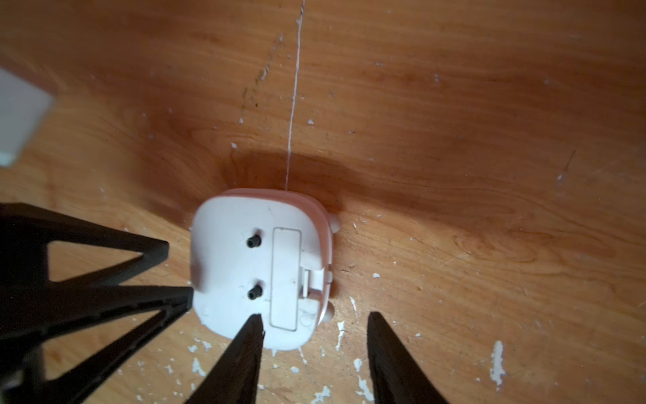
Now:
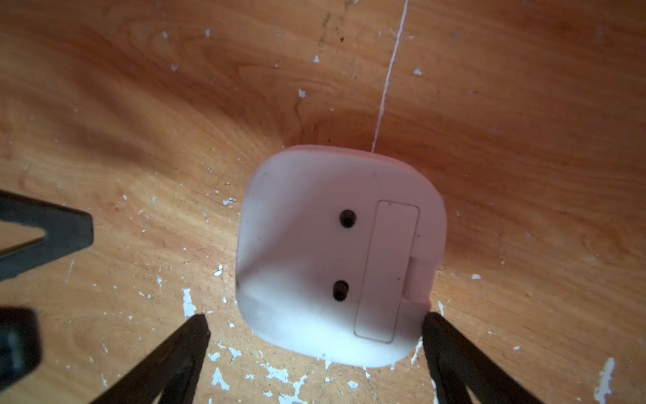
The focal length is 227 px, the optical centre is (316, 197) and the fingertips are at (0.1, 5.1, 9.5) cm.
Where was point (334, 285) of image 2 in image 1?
[253, 289]
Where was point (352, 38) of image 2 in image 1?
[263, 103]
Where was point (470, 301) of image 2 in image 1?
[374, 296]
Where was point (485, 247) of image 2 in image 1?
[379, 250]
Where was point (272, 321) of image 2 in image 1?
[216, 317]
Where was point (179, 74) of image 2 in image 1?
[154, 140]
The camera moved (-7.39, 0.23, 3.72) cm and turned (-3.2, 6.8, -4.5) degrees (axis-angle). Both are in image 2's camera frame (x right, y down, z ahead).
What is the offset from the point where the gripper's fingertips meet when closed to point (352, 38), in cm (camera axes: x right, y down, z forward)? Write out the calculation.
Match in image 1: (263, 103)
Lens distortion: small
Without the rotation = (263, 103) rotated by (3.2, -6.8, 4.5) degrees = (240, 79)
Disparity in x = 240 - 352 = -112 px
Pixels from centre = 240 - 316 = -76 px
Depth = (focal length × move right - pixels from centre × move ahead) / disparity = (227 × (-7.39) - (-76) × 3.72) / (-112) = (-1677.53 - (-282.72)) / (-112) = -1394.81 / (-112) = 12.5 cm
Right of the camera ≈ 2.0 cm
Down from the camera ≈ -8.2 cm
From the fingertips = (right, down, depth) - fingertips = (2.0, -8.2, 12.5) - (0.1, 5.1, 9.5) = (1.9, -13.3, 3.0) cm
Would closing now pinch that exact spot? no
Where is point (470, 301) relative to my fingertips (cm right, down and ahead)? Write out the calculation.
Match in image 1: (374, 296)
Lens distortion: small
Without the rotation = (374, 296) rotated by (3.2, -6.8, 4.5) degrees = (338, 282)
Disparity in x = 338 - 470 = -132 px
Pixels from centre = 338 - 316 = 22 px
Depth = (focal length × move right - pixels from centre × move ahead) / disparity = (227 × (-7.39) - 22 × 3.72) / (-132) = (-1677.53 - 81.84) / (-132) = -1759.37 / (-132) = 13.3 cm
Right of the camera ≈ 9.1 cm
Down from the camera ≈ 5.7 cm
From the fingertips = (right, down, depth) - fingertips = (9.1, 5.7, 13.3) - (0.1, 5.1, 9.5) = (9.0, 0.6, 3.8) cm
Would closing now pinch that exact spot? no
